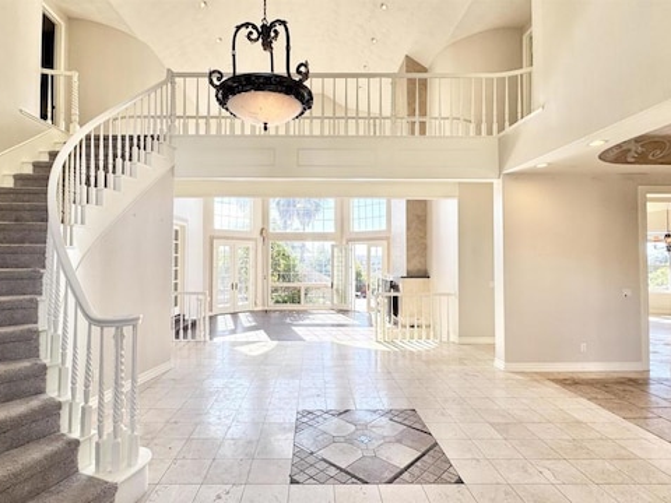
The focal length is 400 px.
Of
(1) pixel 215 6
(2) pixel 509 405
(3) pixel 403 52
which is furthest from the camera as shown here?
(3) pixel 403 52

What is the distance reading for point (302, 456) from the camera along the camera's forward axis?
2.93 meters

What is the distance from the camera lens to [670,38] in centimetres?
265

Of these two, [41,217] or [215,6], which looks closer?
[41,217]

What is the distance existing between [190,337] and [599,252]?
6.36 metres

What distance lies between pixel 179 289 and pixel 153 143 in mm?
5229

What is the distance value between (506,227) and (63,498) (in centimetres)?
507

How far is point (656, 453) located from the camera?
3102 millimetres

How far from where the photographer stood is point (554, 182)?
5244 millimetres

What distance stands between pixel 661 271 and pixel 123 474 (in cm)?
1343

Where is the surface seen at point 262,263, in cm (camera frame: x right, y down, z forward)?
(-216, 35, 1158)

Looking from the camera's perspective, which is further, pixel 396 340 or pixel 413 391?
pixel 396 340

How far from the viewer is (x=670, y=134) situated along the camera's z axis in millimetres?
3852

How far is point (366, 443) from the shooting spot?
3156 mm

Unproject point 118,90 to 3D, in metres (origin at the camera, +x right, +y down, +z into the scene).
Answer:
(-3.88, -2.88, 6.93)

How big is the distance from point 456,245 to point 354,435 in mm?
4318

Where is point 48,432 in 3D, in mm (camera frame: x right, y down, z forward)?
(-1563, 984, 2090)

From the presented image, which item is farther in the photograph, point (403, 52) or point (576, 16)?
point (403, 52)

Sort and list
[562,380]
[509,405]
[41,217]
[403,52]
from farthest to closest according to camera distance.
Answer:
[403,52] > [562,380] > [509,405] > [41,217]

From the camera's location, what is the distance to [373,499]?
2449 mm

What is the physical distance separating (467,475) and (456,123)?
5.40 meters

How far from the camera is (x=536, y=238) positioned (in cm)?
523

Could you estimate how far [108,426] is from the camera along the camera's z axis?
115 inches
